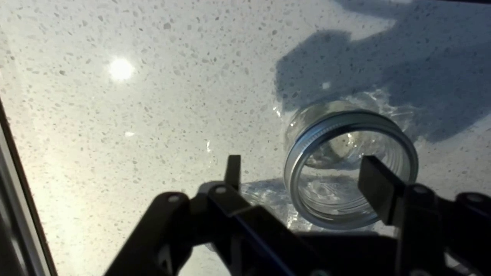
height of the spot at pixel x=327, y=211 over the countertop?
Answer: 58mm
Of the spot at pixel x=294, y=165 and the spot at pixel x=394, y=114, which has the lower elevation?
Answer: the spot at pixel x=394, y=114
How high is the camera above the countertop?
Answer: 222mm
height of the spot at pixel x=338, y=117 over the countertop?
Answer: 62mm
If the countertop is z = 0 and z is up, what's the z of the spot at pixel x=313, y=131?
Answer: 62mm
